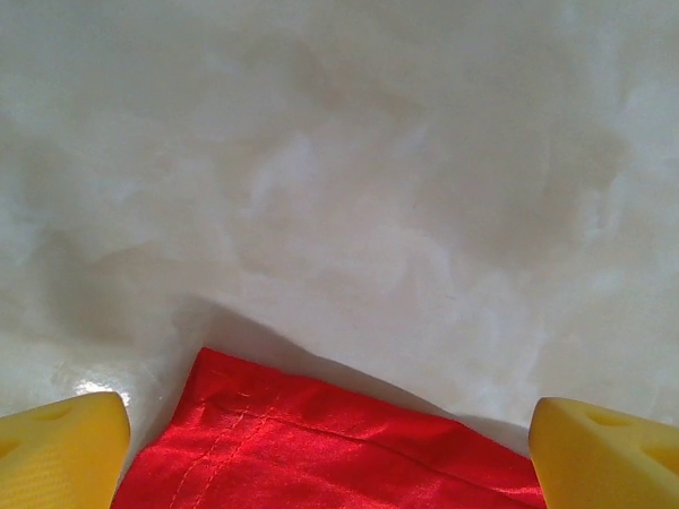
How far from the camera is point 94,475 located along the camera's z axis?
81 mm

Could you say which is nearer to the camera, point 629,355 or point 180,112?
point 180,112

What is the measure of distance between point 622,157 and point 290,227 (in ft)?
0.284

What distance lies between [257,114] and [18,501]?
7.8 centimetres

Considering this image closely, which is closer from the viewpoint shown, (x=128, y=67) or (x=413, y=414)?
(x=128, y=67)

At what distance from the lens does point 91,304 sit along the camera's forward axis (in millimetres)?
100

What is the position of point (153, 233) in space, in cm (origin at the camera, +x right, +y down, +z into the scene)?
(-4.2, -0.5, 9.8)

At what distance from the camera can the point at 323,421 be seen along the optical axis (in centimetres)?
11.3

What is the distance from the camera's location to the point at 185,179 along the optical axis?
9.6 cm

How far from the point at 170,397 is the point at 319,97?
3.23 inches

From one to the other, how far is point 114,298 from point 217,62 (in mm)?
57

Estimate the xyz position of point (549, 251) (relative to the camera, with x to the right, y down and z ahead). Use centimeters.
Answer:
(5.6, -0.1, 12.0)

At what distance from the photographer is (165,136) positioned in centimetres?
9.2

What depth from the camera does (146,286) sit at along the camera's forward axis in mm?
102

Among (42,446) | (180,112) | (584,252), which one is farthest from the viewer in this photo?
(584,252)

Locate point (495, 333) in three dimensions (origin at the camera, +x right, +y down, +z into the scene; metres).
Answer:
(0.043, 0.022, 0.125)

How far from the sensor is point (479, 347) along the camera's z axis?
0.126m

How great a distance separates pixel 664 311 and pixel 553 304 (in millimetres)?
38

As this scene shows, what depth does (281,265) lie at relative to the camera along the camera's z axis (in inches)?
4.18

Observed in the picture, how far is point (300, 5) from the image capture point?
0.293 ft

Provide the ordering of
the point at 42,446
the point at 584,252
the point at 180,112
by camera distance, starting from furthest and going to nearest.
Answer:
the point at 584,252 → the point at 180,112 → the point at 42,446

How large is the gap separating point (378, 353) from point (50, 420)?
0.247 feet
